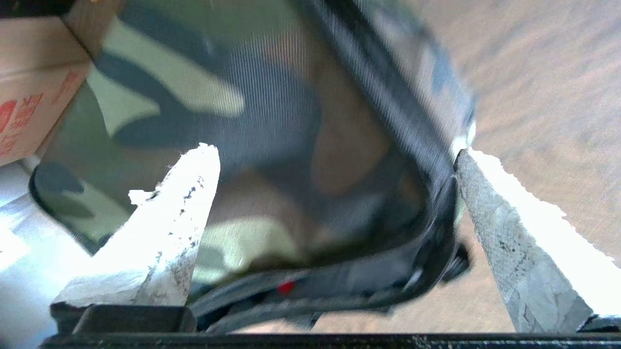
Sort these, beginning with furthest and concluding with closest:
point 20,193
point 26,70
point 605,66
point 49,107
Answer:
point 20,193 → point 49,107 → point 26,70 → point 605,66

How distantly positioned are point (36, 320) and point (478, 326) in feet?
4.51

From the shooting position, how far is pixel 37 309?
1015 millimetres

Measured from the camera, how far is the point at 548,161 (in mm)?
272

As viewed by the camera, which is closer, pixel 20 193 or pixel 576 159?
pixel 576 159

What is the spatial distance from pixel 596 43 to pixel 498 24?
6.7cm

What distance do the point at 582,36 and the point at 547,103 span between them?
5.1cm

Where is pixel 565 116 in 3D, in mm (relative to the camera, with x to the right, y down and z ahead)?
(208, -49, 253)

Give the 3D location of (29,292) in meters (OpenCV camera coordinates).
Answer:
(-0.862, 0.355, 0.962)

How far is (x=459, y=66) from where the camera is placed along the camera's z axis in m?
0.27

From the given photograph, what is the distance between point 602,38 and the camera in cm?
22.5

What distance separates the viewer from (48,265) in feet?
2.66

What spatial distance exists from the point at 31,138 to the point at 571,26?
671 mm

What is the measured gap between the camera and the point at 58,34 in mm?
385

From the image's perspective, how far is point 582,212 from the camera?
0.914 ft

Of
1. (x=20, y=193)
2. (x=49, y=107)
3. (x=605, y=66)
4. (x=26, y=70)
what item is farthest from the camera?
(x=20, y=193)

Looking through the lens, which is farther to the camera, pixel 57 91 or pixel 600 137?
pixel 57 91

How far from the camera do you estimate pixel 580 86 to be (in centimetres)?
24.2

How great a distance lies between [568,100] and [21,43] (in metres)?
0.54

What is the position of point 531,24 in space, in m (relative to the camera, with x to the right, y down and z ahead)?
(0.169, -0.117, 0.238)

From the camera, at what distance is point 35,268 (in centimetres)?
85.3

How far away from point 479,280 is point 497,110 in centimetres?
19.1

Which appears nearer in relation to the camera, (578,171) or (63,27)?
(578,171)
